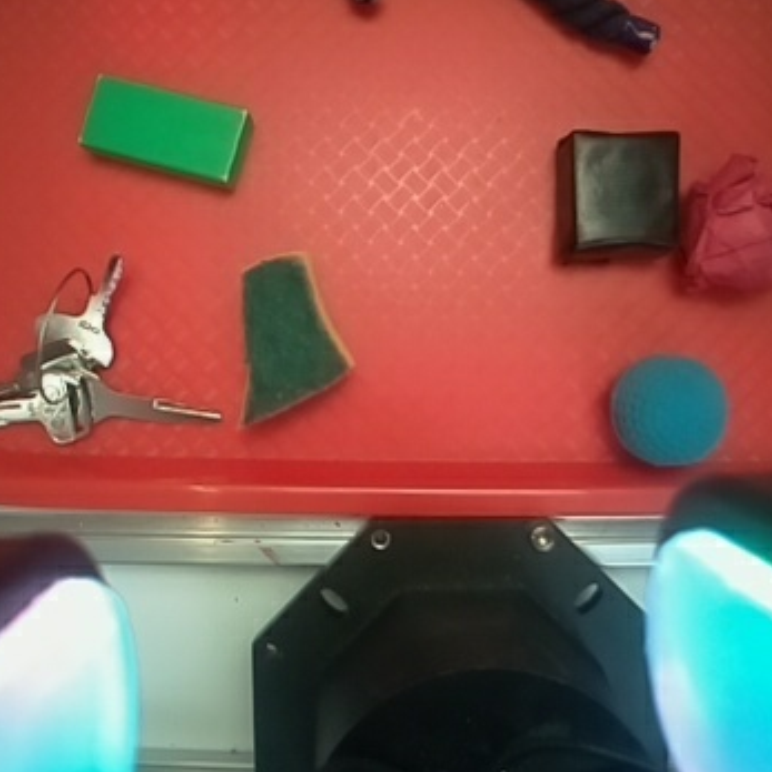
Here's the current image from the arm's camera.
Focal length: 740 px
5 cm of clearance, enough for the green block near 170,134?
yes

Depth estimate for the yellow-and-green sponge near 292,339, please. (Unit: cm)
about 26.8 cm

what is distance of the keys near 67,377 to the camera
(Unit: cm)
about 29.0 cm

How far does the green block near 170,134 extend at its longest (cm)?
about 6.8 cm

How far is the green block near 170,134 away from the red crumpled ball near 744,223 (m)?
about 0.230 m

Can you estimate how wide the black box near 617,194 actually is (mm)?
about 48 mm

